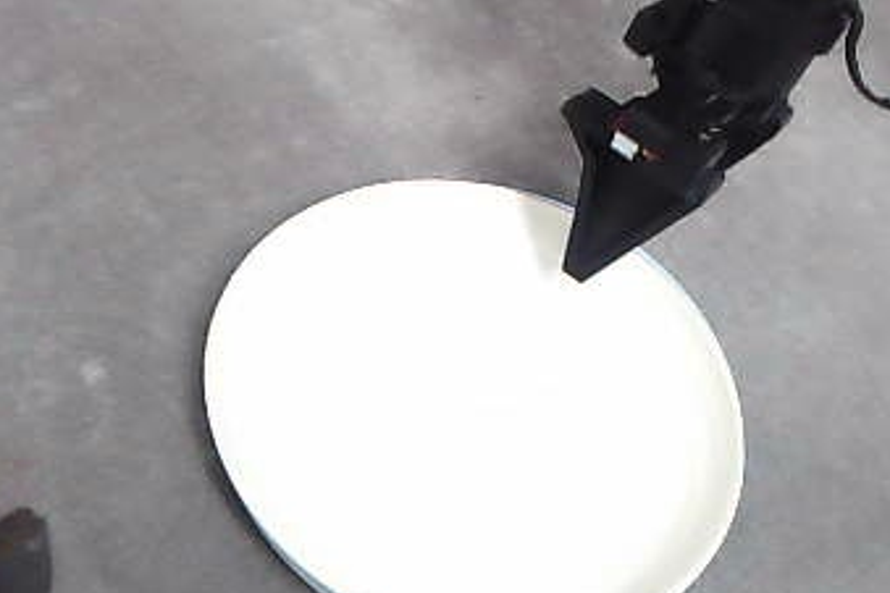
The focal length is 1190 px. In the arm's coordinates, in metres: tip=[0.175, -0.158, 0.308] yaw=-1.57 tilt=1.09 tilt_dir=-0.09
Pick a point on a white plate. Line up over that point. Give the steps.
White plate: at (452, 431)
Where the gripper would land: below the picture
Gap right in the picture ≈ 0.031 m
Gap up in the picture ≈ 0.188 m
Picture right, in the arm's axes = (cos(yaw), sin(yaw)) = (cos(-1.57), sin(-1.57)) = (0.001, -1.000)
Picture up, in the arm's axes = (-sin(yaw), cos(yaw)) = (1.000, 0.001)
Move = gap right * picture right + gap up * picture up = 0.031 * (0.001, -1.000) + 0.188 * (1.000, 0.001) = (0.188, -0.031) m
Target = tip + move = (0.175, -0.158) + (0.188, -0.031) = (0.363, -0.189) m
Length of the move = sqrt(0.188^2 + (-0.031)^2) = 0.191 m
Lined up already (within 0.02 m)? 0.191 >= 0.02, so no
